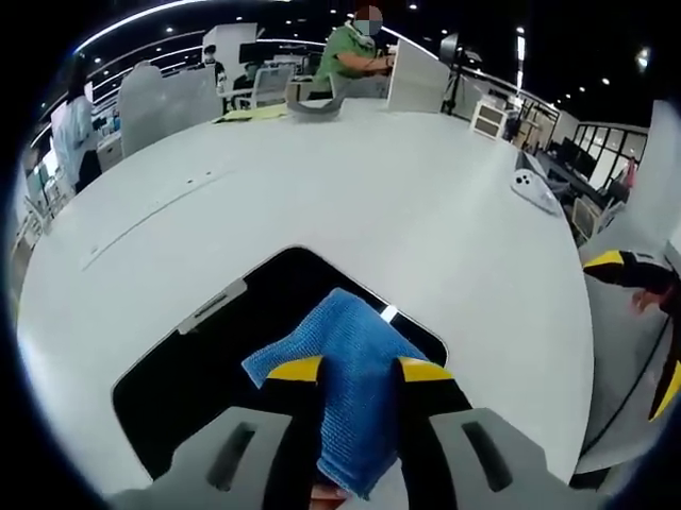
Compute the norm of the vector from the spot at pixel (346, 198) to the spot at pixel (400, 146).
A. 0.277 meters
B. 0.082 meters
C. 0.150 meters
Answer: A
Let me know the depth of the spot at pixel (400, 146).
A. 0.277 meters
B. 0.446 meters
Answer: B
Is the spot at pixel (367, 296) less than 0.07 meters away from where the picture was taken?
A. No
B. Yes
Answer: A
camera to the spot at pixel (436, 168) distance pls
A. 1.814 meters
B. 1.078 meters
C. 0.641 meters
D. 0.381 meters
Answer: D
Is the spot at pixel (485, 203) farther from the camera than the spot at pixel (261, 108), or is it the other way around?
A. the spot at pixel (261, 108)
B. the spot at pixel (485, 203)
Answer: A
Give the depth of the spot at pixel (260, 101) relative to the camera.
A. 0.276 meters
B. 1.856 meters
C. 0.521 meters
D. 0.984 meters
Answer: B
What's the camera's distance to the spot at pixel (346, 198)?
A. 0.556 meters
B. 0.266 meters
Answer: B
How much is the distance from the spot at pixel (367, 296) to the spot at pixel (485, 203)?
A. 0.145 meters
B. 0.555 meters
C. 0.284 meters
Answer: C
